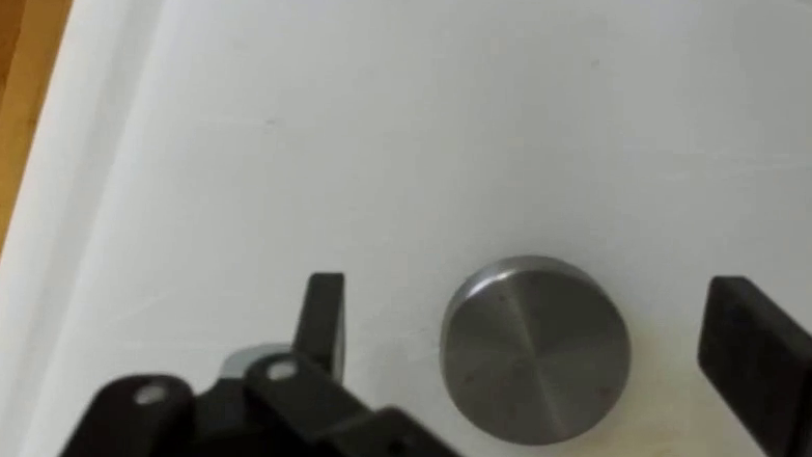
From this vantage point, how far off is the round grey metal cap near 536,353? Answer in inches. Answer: Estimated at 7 inches.
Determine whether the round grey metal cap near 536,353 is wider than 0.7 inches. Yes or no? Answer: yes
